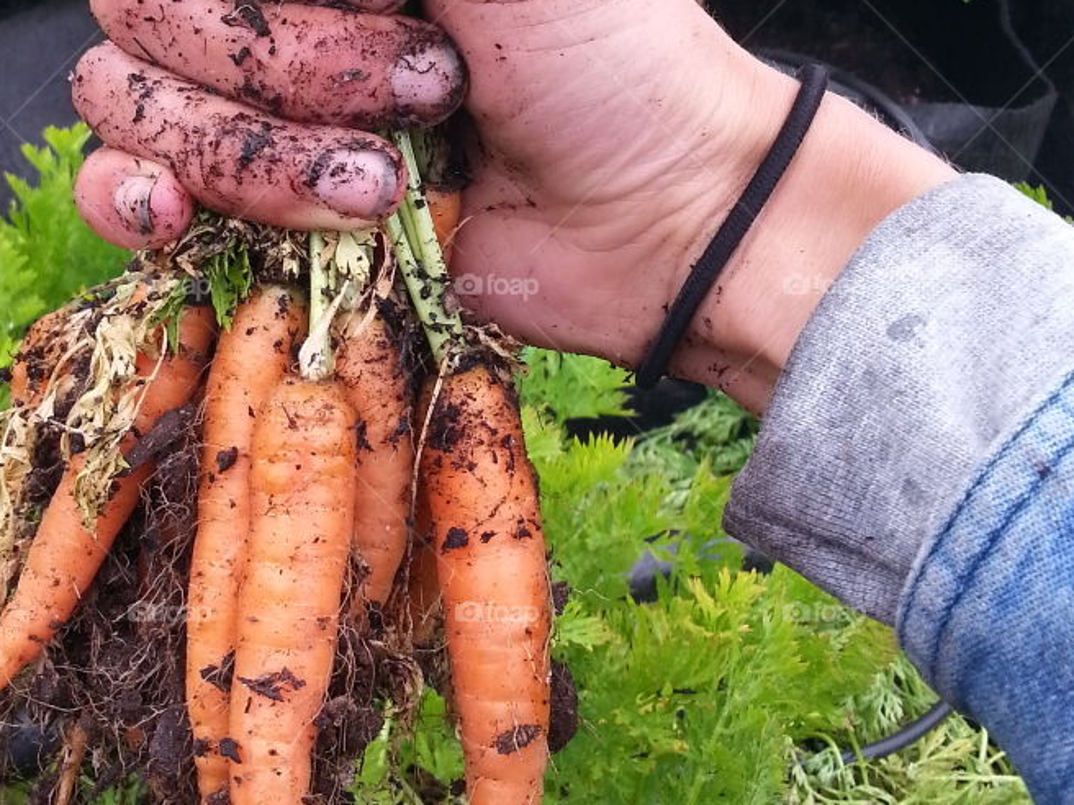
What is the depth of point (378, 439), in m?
0.313
